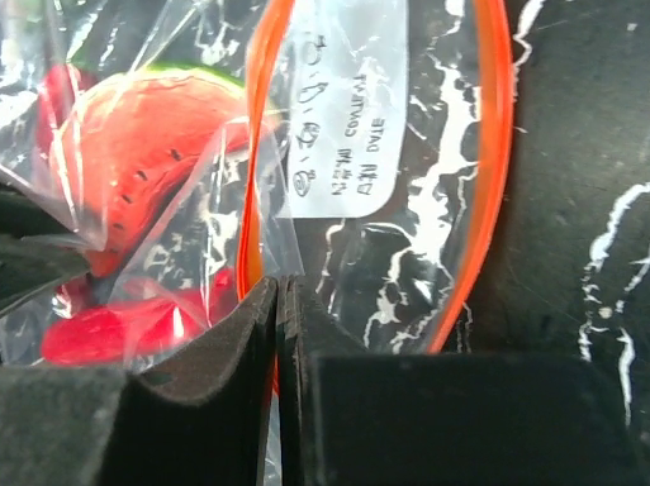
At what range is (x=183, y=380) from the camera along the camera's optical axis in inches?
2.82

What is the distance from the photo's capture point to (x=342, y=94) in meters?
0.189

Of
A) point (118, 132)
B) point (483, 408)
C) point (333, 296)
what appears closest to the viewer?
point (483, 408)

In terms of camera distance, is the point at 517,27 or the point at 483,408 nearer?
the point at 483,408

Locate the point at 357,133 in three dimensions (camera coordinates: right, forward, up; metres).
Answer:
(0.012, 0.185, 0.041)

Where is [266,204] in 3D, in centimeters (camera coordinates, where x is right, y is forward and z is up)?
(-2.4, 20.6, 1.6)

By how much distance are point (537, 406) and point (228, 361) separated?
58 mm

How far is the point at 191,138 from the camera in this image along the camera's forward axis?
22.1cm

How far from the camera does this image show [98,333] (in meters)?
0.239

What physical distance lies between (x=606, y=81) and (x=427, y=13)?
6.2 centimetres

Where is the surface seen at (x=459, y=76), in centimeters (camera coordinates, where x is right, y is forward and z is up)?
(4.4, 16.3, 5.5)

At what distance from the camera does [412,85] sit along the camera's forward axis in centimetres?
17.2

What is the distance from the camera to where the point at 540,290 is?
0.492 feet

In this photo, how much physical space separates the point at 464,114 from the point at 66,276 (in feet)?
0.643

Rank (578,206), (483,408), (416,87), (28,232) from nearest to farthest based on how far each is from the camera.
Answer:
(483,408), (578,206), (416,87), (28,232)

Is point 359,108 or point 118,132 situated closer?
point 359,108

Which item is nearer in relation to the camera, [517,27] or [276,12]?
[517,27]

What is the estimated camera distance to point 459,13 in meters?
0.162

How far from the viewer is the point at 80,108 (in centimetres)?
22.9

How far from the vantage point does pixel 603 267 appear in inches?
5.52

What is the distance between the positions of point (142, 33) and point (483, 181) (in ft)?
0.611

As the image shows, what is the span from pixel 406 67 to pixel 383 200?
0.047 meters

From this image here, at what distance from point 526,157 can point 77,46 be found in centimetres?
21.4
